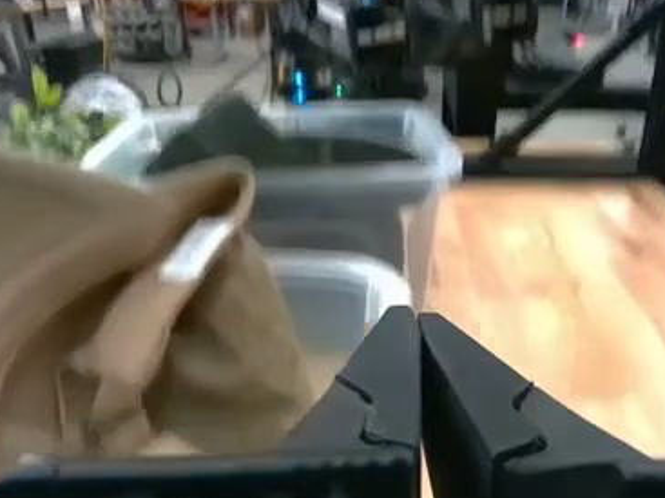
Operator: Please report the distance between the lens and the surface at (394,323). (Unit: cm) Leave out the unit.
Robot: 9.7
Operator: is the surface at (261,393) more distant from the lens than the surface at (462,218)
Robot: No
Operator: Which is at less depth: the surface at (616,422) or the surface at (491,196)?
Robot: surface at (616,422)
Operator: Is the camera more than 14cm away from the surface at (261,352)?
Robot: Yes
